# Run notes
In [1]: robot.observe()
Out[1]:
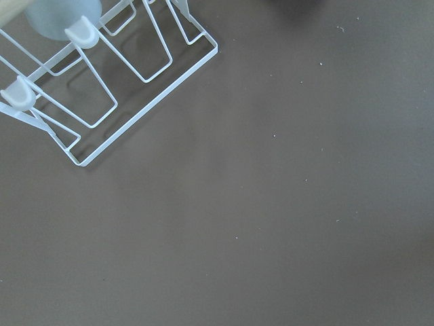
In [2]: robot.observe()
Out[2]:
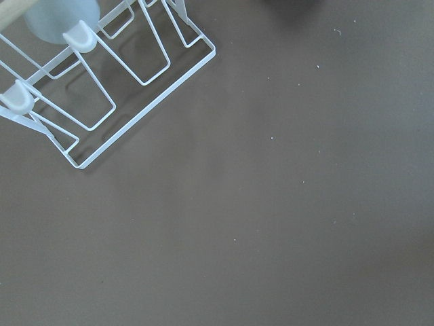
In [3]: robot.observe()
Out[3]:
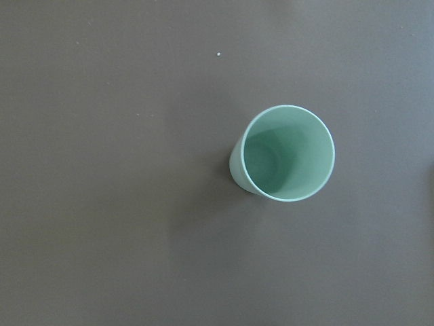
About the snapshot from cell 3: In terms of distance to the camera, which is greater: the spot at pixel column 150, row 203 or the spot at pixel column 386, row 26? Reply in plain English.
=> The spot at pixel column 386, row 26 is deeper.
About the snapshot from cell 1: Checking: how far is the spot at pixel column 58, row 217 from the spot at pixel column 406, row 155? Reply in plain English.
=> That's roughly 0.432 m.
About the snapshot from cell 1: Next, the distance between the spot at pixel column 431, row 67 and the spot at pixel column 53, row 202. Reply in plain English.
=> About 0.503 m.
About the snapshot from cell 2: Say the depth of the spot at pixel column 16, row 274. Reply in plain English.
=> 0.376 m from the camera.
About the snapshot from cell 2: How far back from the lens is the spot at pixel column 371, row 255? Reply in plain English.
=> It's about 0.374 m away.
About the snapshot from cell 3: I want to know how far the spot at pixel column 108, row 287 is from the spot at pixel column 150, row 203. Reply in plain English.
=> My estimate is 0.081 m.
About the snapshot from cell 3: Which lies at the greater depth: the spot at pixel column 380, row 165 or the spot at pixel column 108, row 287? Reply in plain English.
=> The spot at pixel column 380, row 165 is the more distant one.
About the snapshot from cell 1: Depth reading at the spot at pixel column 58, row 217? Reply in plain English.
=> Around 0.382 m.
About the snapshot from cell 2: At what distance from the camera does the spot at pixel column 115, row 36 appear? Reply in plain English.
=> Close to 0.412 m.
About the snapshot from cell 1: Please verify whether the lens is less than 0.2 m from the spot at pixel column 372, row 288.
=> no
